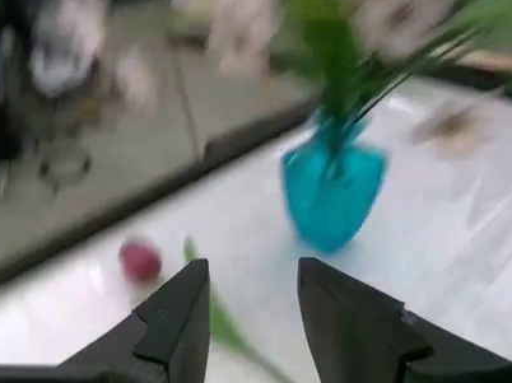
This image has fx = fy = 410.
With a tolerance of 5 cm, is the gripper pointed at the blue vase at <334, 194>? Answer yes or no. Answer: no
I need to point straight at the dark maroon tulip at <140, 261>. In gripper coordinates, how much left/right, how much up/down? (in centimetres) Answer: left: 7.4 cm, then down: 11.4 cm
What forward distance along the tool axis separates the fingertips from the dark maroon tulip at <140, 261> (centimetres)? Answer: 23.2 cm
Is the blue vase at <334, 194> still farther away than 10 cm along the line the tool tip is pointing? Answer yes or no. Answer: yes
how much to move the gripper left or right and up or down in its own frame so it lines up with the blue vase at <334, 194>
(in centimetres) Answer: right: 9.3 cm, then down: 5.3 cm
